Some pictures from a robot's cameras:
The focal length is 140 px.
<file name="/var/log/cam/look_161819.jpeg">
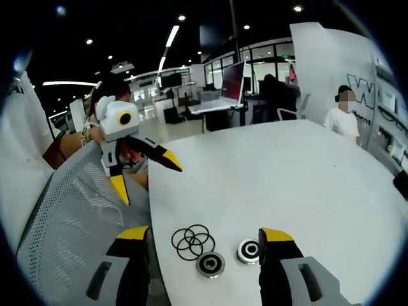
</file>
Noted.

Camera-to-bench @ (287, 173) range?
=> approx. 33.4 cm
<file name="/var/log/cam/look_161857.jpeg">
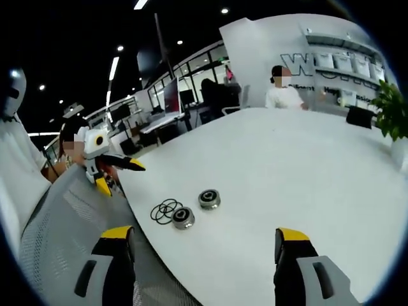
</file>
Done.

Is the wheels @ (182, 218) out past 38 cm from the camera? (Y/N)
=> N
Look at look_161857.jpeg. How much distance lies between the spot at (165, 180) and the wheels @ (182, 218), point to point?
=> approx. 18.2 cm
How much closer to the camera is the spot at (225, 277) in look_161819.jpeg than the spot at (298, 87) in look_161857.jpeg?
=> 149.8 cm
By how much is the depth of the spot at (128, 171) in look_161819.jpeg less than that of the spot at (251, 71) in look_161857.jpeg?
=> 127.1 cm
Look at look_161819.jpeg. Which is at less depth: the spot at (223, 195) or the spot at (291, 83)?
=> the spot at (223, 195)
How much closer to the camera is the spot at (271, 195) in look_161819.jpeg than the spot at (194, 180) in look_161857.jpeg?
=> 6.7 cm
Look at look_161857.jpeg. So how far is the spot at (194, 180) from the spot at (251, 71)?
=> approx. 240.8 cm
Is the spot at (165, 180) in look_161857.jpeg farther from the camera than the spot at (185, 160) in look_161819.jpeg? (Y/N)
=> N
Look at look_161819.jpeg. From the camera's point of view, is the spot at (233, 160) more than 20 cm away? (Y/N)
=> Y
